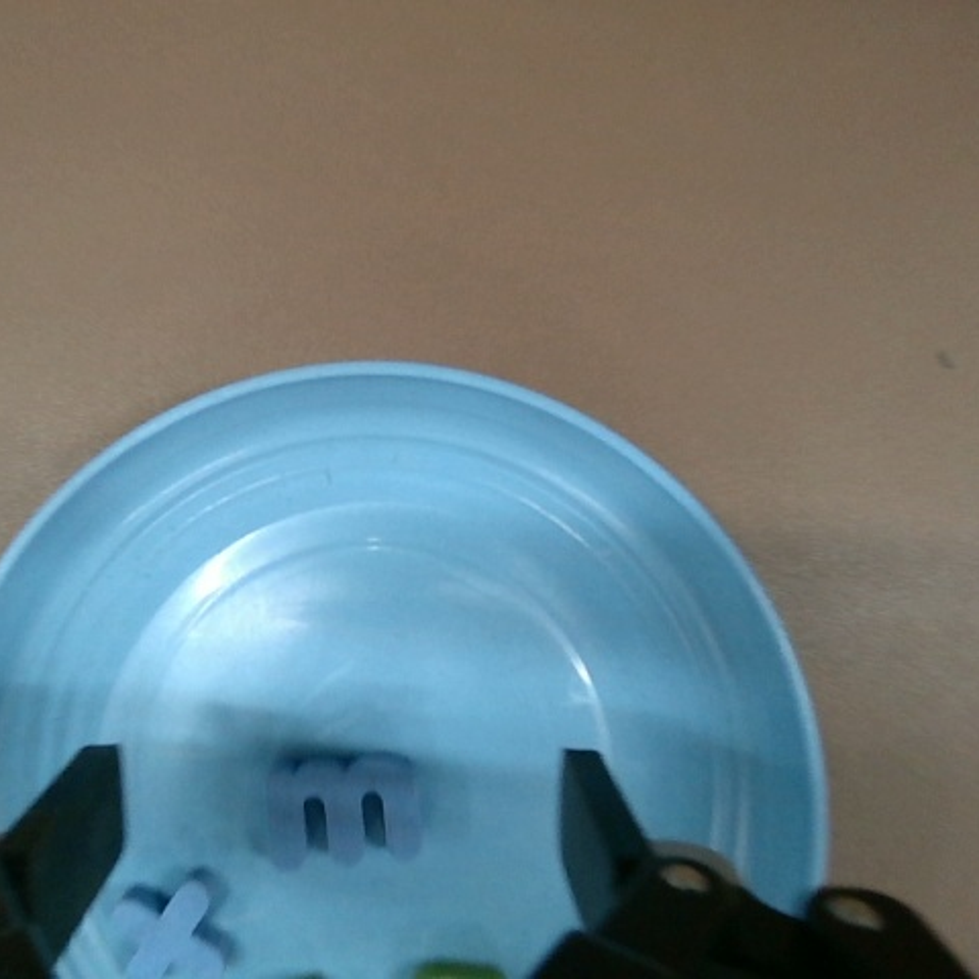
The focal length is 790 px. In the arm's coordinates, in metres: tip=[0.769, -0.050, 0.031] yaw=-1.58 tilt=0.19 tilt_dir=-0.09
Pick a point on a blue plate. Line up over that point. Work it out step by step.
Blue plate: pixel (417, 561)
Spot straight below the gripper: (345, 771)
Gap right in the image ≈ 0.019 m
Gap up in the image ≈ 0.049 m
Image right, in the arm's axes = (cos(yaw), sin(yaw)) = (cos(-1.58), sin(-1.58)) = (-0.009, -1.000)
Image up, in the arm's axes = (-sin(yaw), cos(yaw)) = (1.000, -0.009)
Move = gap right × image right + gap up × image up = 0.019 × (-0.009, -1.000) + 0.049 × (1.000, -0.009) = (0.049, -0.019) m
Goal = tip + move = (0.769, -0.050) + (0.049, -0.019) = (0.818, -0.069) m
Length of the move = √(0.049² + (-0.019)²) = 0.053 m
Already lined up (within 0.02 m)? 0.053 ≥ 0.02, so no
